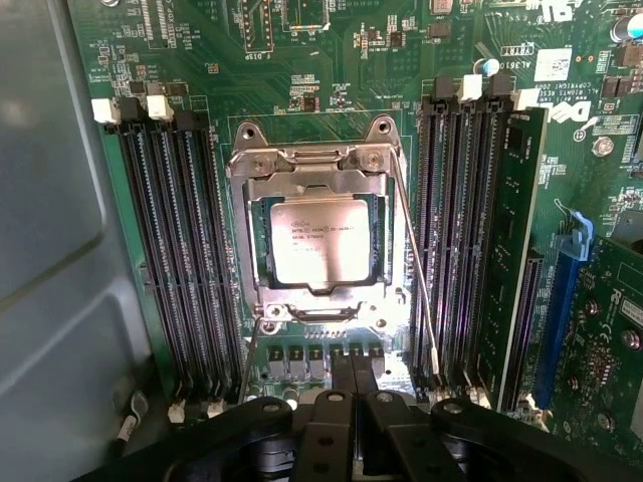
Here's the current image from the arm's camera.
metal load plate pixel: column 300, row 160
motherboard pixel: column 332, row 60
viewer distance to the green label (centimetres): no green label in view
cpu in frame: yes
